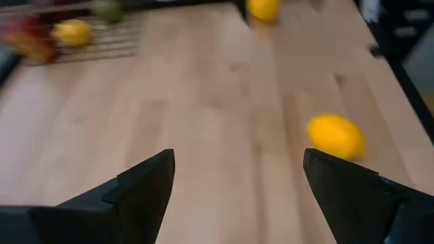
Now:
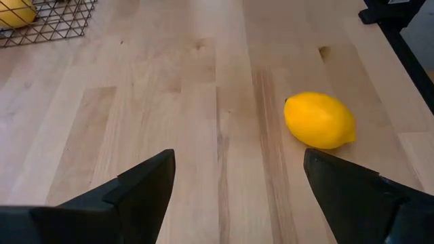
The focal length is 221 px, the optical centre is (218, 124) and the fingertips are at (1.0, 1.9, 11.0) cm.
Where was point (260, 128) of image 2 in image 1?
[287, 140]
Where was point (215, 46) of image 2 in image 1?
[248, 70]
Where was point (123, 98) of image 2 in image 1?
[173, 111]
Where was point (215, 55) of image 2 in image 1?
[248, 78]
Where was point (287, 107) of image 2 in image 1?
[311, 125]
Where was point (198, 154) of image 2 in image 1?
[237, 160]
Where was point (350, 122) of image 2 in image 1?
[361, 139]
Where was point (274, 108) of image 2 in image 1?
[298, 125]
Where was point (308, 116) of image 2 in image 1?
[329, 134]
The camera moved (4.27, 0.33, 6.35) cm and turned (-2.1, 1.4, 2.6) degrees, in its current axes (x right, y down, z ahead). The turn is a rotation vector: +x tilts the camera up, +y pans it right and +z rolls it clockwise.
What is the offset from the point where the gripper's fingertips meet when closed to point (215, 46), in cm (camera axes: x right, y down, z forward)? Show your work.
In image 1: (248, 70)
Lens distortion: small
With the camera's turn undone = (248, 70) rotated by (2.1, -1.4, -2.6) degrees = (240, 60)
Disparity in x = 240 - 215 = 25 px
Pixels from centre = 240 - 218 = 22 px
Depth = (focal length * move right - pixels from centre * move ahead) / disparity = (221 * 4.27 - 22 * 6.35) / 25 = (943.67 - 139.7) / 25 = 803.97 / 25 = 32.2 cm
Right of the camera = (x - centre x) * depth / focal length = (215 - 218) * 32.2 / 221 = -0.4 cm
Down from the camera = (y - centre y) * depth / focal length = (46 - 124) * 32.2 / 221 = -11.4 cm
Offset = (right, down, depth) - fingertips = (-0.4, -11.4, 32.2) - (1.0, 1.9, 11.0) = (-1.4, -13.3, 21.2) cm
Would the fingertips close on that exact spot? no
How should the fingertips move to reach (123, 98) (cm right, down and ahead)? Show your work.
In image 1: (173, 111)
Lens distortion: small
With the camera's turn undone = (173, 111) rotated by (2.1, -1.4, -2.6) degrees = (166, 105)
Disparity in x = 166 - 123 = 43 px
Pixels from centre = 166 - 218 = -52 px
Depth = (focal length * move right - pixels from centre * move ahead) / disparity = (221 * 4.27 - (-52) * 6.35) / 43 = (943.67 - (-330.2)) / 43 = 1273.87 / 43 = 29.6 cm
Right of the camera = (x - centre x) * depth / focal length = (123 - 218) * 29.6 / 221 = -12.7 cm
Down from the camera = (y - centre y) * depth / focal length = (98 - 124) * 29.6 / 221 = -3.5 cm
Offset = (right, down, depth) - fingertips = (-12.7, -3.5, 29.6) - (1.0, 1.9, 11.0) = (-13.7, -5.4, 18.6) cm
Would the fingertips close on that exact spot? no
